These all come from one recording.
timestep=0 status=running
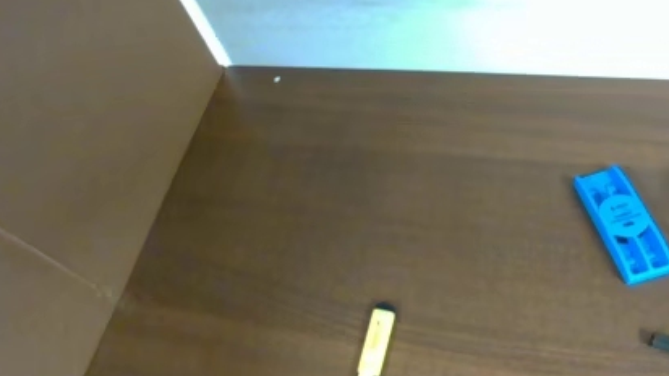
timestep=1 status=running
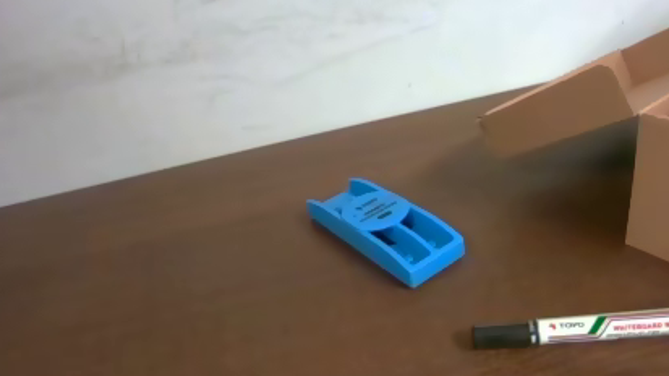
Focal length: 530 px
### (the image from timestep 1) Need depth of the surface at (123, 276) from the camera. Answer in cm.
45.9 centimetres

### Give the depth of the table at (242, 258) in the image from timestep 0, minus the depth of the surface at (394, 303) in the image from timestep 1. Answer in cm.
35.0 centimetres

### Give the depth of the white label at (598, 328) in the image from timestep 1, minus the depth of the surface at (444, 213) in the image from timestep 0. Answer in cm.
-37.6 centimetres

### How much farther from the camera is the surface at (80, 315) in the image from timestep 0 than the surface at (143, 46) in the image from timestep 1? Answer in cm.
9.3 centimetres

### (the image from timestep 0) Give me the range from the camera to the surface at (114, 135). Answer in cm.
70.5 centimetres

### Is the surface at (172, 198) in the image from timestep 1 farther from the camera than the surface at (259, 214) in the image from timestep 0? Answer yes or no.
no

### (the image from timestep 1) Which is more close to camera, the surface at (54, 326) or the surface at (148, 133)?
the surface at (54, 326)

